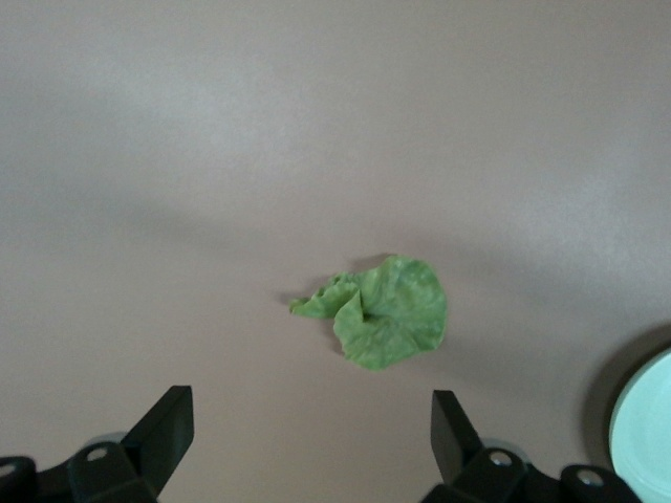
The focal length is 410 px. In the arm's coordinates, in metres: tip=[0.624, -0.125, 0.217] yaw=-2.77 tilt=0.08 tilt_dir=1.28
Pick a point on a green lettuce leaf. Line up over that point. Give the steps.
Green lettuce leaf: pixel (388, 308)
Going straight down, the gripper lands at: (338, 289)
Offset right in the image ≈ 0.046 m
Offset up in the image ≈ -0.018 m
Image right, in the arm's axes = (cos(yaw), sin(yaw)) = (cos(-2.77), sin(-2.77)) = (-0.932, -0.363)
Image up, in the arm's axes = (-sin(yaw), cos(yaw)) = (0.363, -0.932)
Move = offset right × image right + offset up × image up = 0.046 × (-0.932, -0.363) + (-0.018) × (0.363, -0.932) = (-0.049, 0.000) m
Target = tip + move = (0.624, -0.125) + (-0.049, 0.000) = (0.575, -0.125) m
Distance to move = √((-0.049)² + 0.000²) = 0.049 m
Already lined up (within 0.02 m)? 0.049 ≥ 0.02, so no
